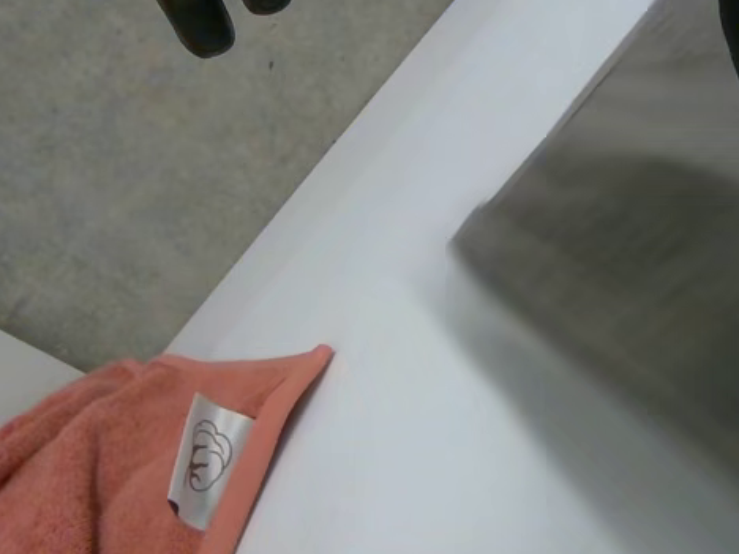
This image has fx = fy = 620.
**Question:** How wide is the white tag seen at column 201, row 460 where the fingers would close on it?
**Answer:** I'd put it at 0.025 m.

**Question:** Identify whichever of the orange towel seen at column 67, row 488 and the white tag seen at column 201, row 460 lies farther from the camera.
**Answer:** Looks like the orange towel.

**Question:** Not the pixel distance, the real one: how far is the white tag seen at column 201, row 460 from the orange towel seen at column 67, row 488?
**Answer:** Best guess: 0.125 m.

